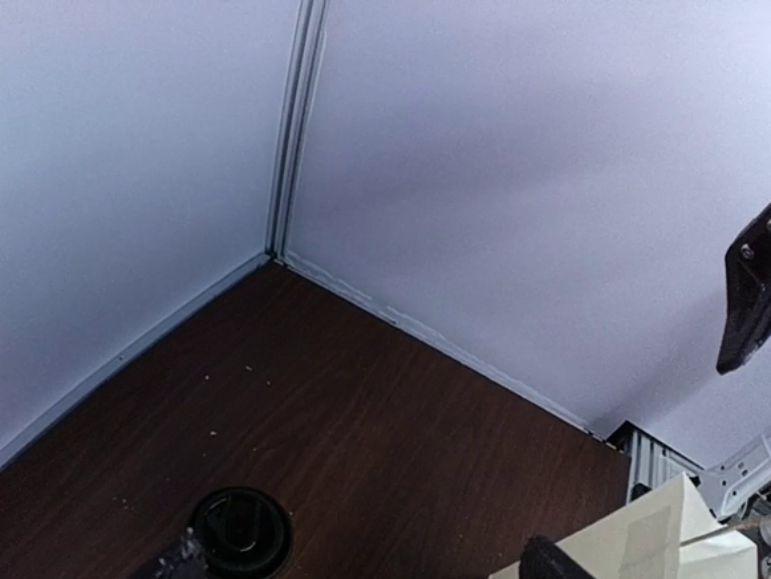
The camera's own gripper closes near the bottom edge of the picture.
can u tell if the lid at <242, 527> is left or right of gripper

Left.

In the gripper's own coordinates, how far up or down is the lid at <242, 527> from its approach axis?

0.188 m down.

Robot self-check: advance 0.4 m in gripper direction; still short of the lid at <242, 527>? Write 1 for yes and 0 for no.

0

